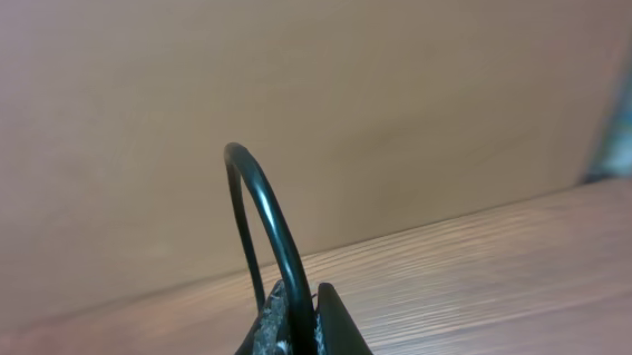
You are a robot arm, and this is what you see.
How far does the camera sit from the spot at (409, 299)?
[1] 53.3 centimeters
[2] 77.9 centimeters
[1]
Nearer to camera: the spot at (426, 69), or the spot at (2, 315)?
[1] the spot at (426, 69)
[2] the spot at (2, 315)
[1]
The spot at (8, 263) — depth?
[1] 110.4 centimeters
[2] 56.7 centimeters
[2]
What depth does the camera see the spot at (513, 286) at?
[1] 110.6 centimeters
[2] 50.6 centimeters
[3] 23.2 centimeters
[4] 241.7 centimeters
[2]
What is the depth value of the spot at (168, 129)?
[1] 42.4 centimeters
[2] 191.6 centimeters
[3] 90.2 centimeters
[1]
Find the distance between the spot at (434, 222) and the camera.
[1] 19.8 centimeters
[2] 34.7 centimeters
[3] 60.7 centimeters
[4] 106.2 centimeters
[3]
